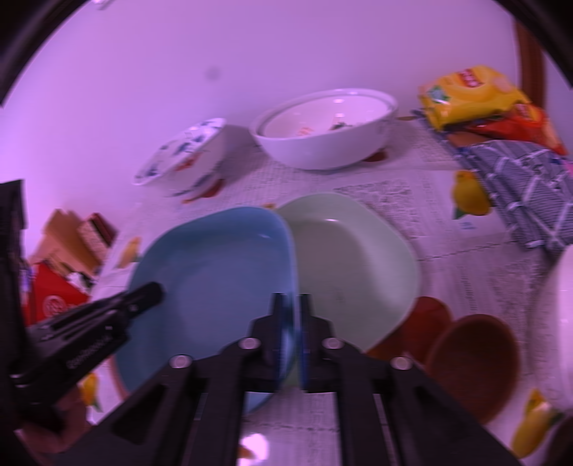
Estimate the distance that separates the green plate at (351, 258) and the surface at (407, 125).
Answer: Just about 28.0 centimetres.
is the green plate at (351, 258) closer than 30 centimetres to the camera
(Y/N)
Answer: Y
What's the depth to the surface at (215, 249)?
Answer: That's 17.2 centimetres.
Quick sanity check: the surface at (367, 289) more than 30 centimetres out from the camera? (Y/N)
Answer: N
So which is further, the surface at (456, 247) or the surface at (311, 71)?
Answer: That would be the surface at (311, 71).
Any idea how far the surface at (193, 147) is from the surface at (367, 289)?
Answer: Roughly 39.5 centimetres in a straight line.
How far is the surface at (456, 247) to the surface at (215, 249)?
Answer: 20.4 centimetres
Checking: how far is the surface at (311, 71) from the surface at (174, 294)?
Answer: Close to 37.9 centimetres.
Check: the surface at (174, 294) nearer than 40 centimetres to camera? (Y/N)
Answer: Y
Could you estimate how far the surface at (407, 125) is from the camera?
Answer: The surface at (407, 125) sits about 29.4 centimetres away.
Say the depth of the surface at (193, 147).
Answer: Around 37.0 centimetres.
